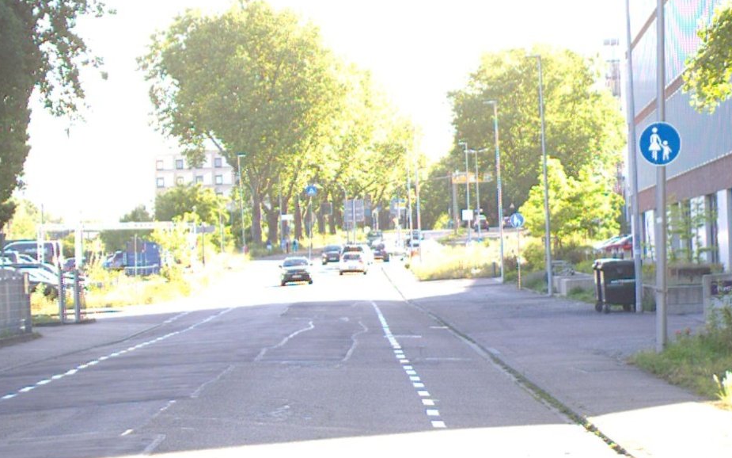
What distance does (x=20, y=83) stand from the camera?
5636cm

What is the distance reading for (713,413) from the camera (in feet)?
98.0

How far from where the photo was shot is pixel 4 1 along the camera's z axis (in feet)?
173

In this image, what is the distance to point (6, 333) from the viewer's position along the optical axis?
195 feet

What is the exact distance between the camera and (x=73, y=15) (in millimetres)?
57418

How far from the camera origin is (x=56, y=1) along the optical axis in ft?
175

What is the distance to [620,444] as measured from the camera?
25933 millimetres

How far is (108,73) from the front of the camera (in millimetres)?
57746

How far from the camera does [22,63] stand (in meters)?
53.6
